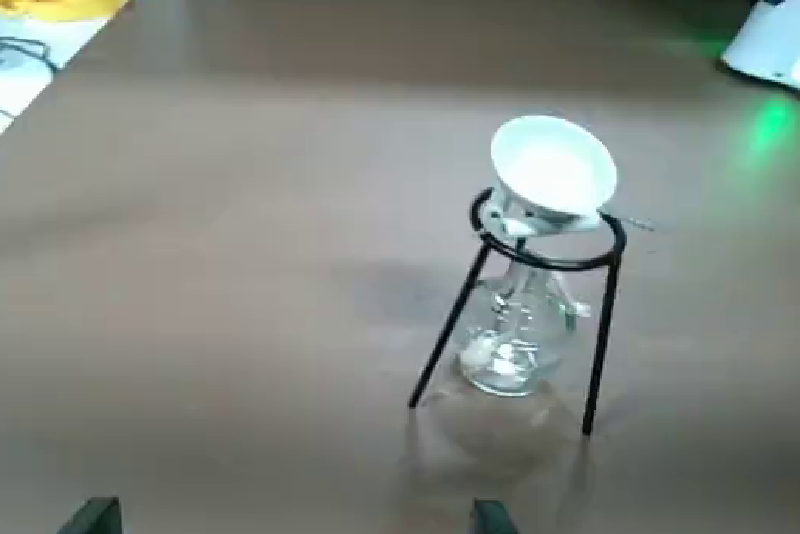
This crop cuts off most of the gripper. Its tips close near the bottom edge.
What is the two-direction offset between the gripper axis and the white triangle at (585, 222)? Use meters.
0.131 m right, 0.077 m up

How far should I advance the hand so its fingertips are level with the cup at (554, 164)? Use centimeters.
16.7 cm

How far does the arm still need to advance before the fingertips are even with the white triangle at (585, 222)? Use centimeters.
15.4 cm

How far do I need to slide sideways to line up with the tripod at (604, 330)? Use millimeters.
161 mm right

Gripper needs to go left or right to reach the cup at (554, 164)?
right

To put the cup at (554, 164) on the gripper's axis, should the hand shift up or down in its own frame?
up

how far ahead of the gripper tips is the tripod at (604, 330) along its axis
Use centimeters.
19.3 cm

